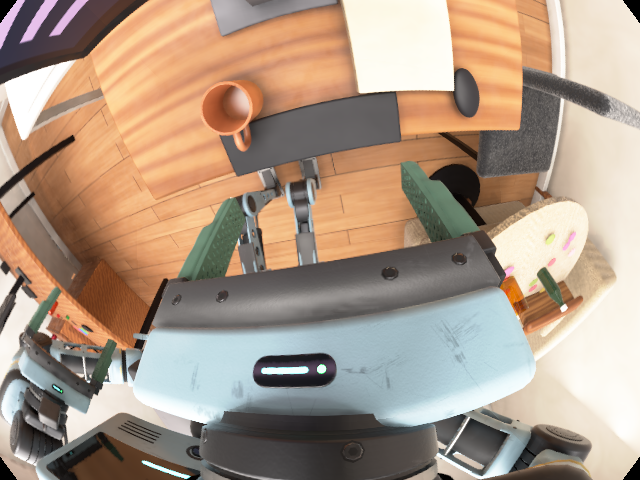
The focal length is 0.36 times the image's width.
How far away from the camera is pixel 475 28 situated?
0.21 meters

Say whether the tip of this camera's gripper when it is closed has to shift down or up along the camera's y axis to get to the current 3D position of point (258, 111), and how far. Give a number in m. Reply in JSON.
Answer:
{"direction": "up", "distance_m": 0.161}

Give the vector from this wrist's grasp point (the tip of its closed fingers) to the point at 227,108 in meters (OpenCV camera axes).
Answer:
(-0.149, -0.181, 0.167)

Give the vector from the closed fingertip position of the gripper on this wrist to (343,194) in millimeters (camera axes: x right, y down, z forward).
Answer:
(134, -225, 1144)

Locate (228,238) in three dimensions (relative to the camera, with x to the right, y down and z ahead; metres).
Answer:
(-0.055, -0.001, 0.134)

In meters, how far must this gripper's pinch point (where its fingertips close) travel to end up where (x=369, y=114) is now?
0.25

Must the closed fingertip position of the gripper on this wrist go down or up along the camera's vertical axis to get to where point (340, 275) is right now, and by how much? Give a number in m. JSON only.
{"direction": "down", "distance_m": 0.042}

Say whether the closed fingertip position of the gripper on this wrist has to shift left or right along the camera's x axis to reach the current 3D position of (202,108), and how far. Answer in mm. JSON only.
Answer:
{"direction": "left", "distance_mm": 156}

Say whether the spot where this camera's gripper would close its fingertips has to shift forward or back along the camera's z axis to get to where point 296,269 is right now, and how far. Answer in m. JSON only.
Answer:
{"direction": "back", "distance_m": 0.081}

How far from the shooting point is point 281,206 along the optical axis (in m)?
1.34

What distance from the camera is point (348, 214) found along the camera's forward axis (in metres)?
1.39

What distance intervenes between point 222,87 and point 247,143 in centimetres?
9.7

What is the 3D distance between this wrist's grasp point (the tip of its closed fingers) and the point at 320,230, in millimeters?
1316

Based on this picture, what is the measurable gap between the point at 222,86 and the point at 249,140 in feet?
0.32

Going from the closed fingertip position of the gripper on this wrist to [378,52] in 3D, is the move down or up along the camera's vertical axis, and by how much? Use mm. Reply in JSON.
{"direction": "up", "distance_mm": 234}

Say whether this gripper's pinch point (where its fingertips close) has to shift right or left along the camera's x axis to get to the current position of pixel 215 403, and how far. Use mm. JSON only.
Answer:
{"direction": "left", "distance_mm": 22}

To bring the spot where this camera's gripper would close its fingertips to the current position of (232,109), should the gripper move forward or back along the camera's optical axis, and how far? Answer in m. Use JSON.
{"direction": "forward", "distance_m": 0.169}

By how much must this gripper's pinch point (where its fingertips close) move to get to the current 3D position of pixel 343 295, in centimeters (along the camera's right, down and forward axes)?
(0.8, 4.6, -9.1)

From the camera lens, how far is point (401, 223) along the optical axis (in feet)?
4.69

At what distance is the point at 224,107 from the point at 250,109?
0.10 m
